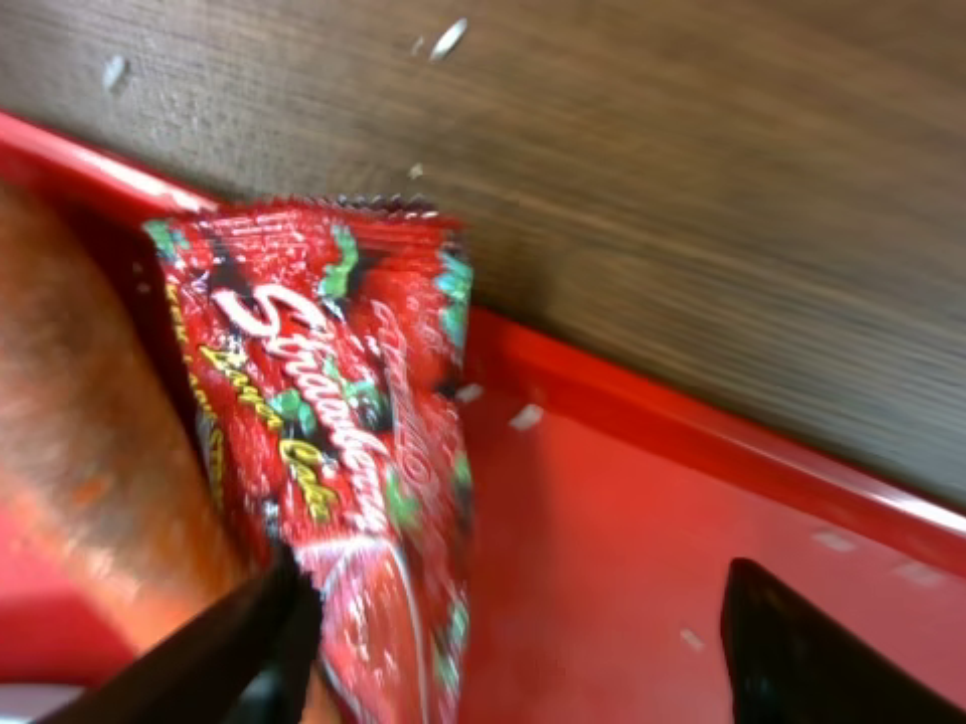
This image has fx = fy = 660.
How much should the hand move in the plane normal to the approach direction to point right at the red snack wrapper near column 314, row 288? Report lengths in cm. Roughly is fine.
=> 3 cm to the left and 4 cm up
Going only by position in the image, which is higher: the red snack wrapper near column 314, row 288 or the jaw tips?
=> the red snack wrapper near column 314, row 288
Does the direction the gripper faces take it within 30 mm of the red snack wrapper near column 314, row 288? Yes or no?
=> no
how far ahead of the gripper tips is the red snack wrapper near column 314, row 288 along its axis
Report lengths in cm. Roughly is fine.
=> 3 cm
